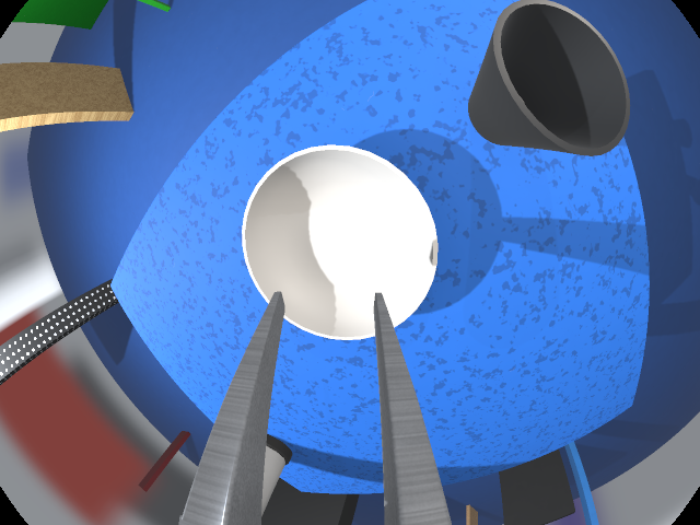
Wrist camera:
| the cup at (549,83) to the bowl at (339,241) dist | 19 cm. |
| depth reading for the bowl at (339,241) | 20 cm. |
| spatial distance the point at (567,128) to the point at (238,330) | 33 cm. |
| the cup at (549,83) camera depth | 9 cm. |
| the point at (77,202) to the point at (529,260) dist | 287 cm. |
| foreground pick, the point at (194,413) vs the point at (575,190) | The point at (575,190). |
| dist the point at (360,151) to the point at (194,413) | 266 cm. |
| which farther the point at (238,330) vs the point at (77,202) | The point at (77,202). |
